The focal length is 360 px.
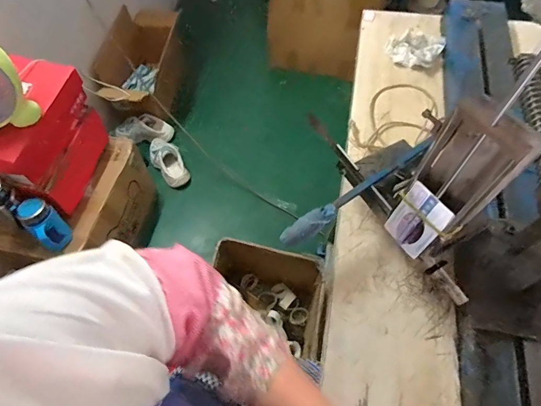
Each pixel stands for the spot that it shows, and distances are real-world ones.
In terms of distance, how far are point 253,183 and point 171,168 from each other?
1.038 feet

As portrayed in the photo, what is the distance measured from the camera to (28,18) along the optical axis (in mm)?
994

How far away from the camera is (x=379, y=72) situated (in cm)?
72.2

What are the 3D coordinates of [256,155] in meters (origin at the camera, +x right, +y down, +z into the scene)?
(-0.058, -0.179, 1.389)

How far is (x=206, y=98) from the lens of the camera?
4.904 ft

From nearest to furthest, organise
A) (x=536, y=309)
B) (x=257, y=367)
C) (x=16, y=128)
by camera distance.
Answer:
1. (x=257, y=367)
2. (x=536, y=309)
3. (x=16, y=128)

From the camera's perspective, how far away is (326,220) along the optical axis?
471 mm

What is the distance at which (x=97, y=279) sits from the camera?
236mm

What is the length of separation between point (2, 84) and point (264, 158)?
84.7 cm

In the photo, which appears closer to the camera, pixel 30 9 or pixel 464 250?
pixel 464 250

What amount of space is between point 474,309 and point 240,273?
758mm

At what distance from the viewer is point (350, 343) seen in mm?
480

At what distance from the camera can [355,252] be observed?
0.54 m

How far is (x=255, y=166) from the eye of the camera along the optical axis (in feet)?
4.54

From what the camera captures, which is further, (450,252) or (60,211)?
(60,211)

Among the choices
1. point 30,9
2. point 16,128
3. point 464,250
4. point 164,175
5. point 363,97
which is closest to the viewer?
point 464,250

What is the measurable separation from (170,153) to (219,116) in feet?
0.83

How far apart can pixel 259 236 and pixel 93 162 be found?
2.002ft

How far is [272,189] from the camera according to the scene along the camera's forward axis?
1345 mm

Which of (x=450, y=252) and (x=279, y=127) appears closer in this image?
(x=450, y=252)

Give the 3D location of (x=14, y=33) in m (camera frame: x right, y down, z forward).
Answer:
(-0.739, -0.489, 0.988)

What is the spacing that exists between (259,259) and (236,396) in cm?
83.1

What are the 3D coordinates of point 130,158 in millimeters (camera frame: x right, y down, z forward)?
(-446, -141, 1119)
